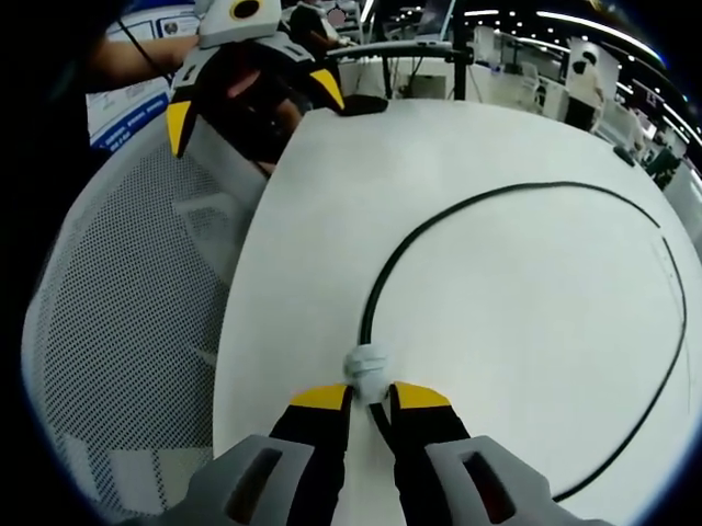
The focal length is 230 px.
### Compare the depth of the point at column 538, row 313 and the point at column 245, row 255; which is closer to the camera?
The point at column 538, row 313 sits closer.

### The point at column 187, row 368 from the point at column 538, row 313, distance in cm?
About 28.6 centimeters apart.

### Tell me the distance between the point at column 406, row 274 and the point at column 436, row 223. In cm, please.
I'd say 5.7 centimeters.

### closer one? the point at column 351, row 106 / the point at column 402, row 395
That would be the point at column 402, row 395.

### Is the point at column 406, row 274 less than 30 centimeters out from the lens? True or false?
True

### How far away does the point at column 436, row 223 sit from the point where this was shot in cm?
Approximately 18.4 centimeters.

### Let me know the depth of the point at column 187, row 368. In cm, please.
The depth is 14.8 centimeters.

